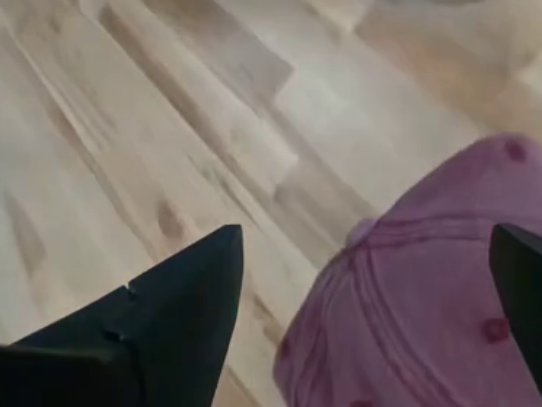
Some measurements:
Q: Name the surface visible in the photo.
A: a light wood-plank surface
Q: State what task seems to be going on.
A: picking up or placing a fabric item
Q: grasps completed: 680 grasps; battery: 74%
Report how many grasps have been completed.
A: 680 grasps
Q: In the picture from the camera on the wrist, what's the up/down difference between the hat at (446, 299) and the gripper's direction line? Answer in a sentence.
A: Offset is 2.0 in down.
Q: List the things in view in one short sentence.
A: A pinkish-purple fabric item that looks like a cap and two dark gripper fingers are in view over wooden planks.
